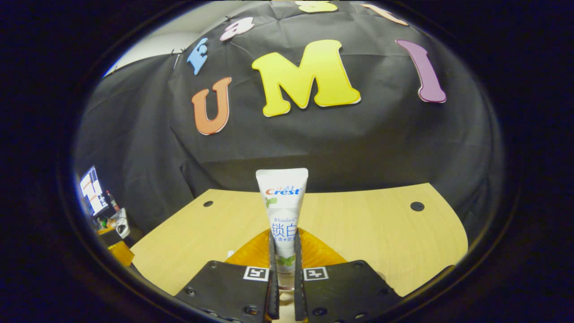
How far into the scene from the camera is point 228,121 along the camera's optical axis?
0.547 metres

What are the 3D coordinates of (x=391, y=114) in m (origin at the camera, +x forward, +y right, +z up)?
(0.344, 0.339, 0.191)

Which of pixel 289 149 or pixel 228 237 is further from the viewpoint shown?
pixel 289 149

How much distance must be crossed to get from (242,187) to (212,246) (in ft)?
1.246

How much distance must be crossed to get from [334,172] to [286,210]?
1.458 feet

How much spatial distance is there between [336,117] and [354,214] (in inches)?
14.03

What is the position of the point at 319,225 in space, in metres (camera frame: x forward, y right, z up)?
(0.368, 0.093, -0.192)

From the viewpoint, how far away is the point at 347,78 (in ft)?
1.160

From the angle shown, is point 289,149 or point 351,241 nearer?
point 351,241

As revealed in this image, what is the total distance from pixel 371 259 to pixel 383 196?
11.28 inches

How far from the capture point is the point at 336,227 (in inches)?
13.71

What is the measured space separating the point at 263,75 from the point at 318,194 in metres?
0.568

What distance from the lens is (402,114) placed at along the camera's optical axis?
0.324m

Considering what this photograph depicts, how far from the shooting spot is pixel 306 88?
42.3 centimetres

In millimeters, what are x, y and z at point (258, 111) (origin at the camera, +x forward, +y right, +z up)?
(507, -111, 238)

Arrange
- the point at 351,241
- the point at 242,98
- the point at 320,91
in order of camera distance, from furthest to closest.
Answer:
the point at 242,98 > the point at 320,91 > the point at 351,241

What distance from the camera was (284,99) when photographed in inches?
18.43

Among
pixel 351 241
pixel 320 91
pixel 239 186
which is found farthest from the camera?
pixel 239 186

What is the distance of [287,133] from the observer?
1.683ft

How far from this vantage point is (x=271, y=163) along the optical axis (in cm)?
57.3

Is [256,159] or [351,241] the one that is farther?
[256,159]

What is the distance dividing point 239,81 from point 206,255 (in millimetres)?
699

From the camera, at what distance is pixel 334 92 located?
0.395 meters
